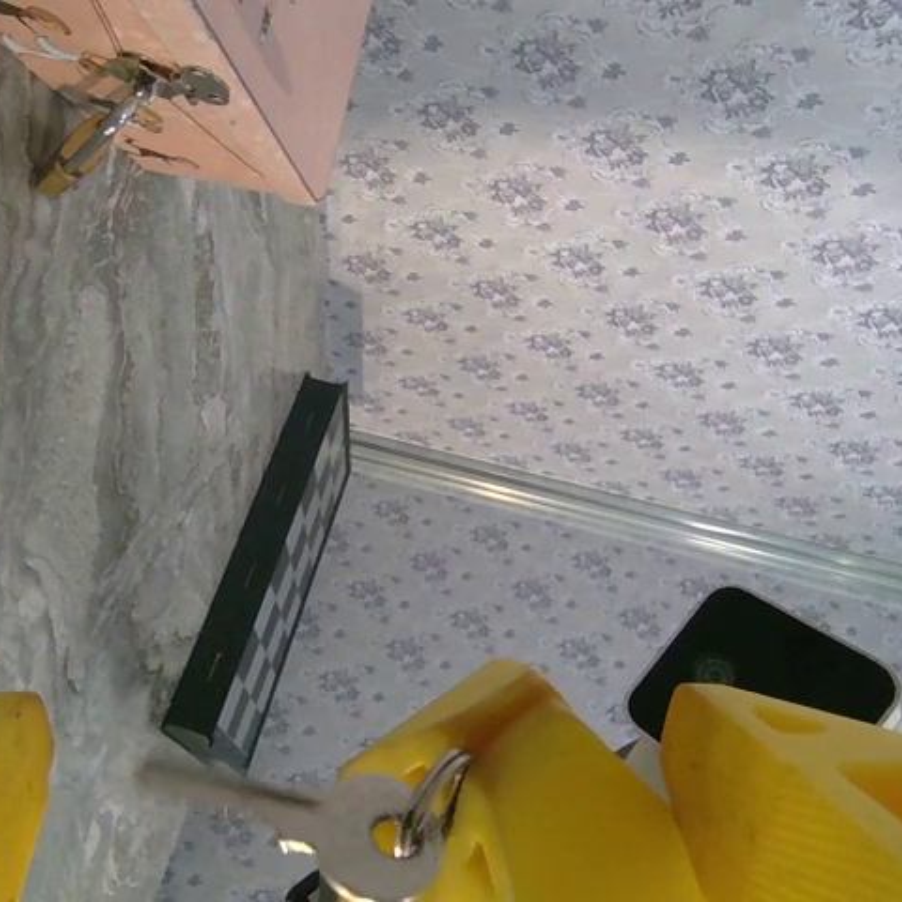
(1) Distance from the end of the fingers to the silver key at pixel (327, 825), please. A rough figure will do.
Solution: 15 millimetres.
